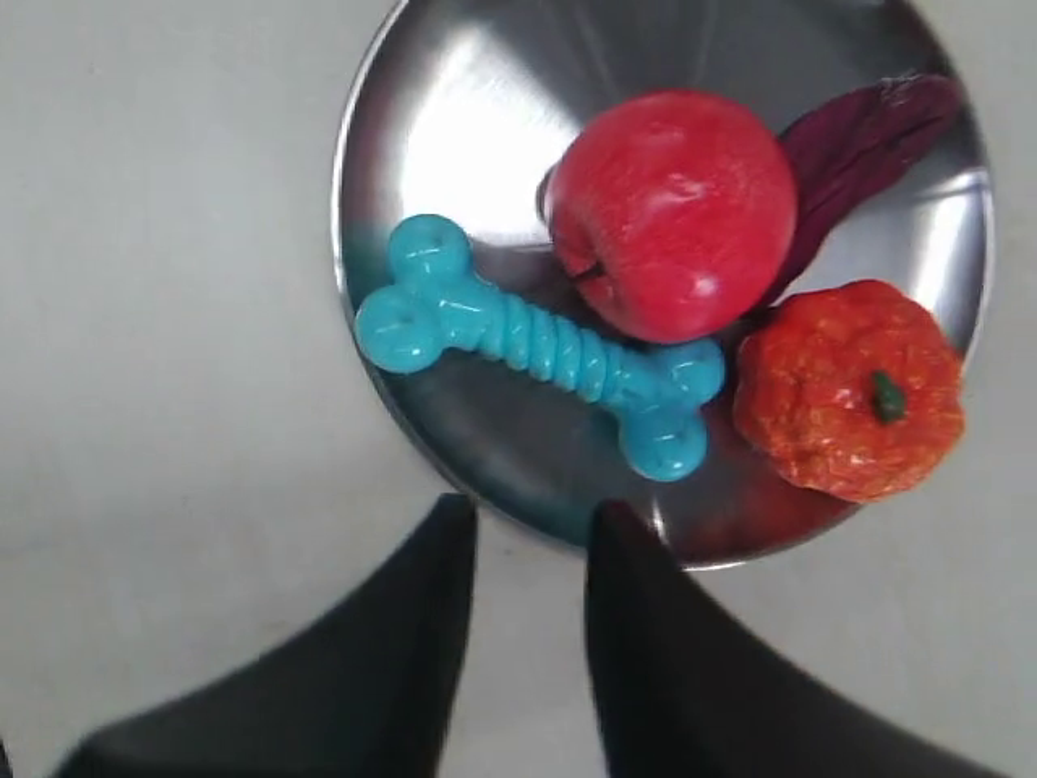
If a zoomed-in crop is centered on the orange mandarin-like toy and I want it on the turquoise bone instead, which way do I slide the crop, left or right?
left
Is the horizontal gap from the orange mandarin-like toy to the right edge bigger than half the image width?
no
